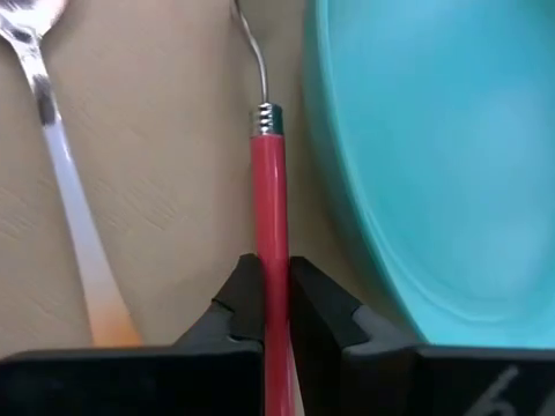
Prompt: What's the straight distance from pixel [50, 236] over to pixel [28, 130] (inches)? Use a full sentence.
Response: Between pixel [50, 236] and pixel [28, 130], the distance is 1.1 in.

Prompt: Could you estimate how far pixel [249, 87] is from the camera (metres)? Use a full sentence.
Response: From the lens, pixel [249, 87] is about 0.128 m away.

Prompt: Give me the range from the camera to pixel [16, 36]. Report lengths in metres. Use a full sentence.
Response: Pixel [16, 36] appears at a camera distance of 0.091 m.

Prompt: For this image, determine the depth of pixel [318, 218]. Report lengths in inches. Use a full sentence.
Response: In camera coordinates, pixel [318, 218] has a depth of 5.3 in.

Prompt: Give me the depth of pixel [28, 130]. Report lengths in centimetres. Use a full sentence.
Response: Pixel [28, 130] lies at roughly 9.3 cm from the camera.

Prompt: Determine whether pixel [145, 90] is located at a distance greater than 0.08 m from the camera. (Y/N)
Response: Y.

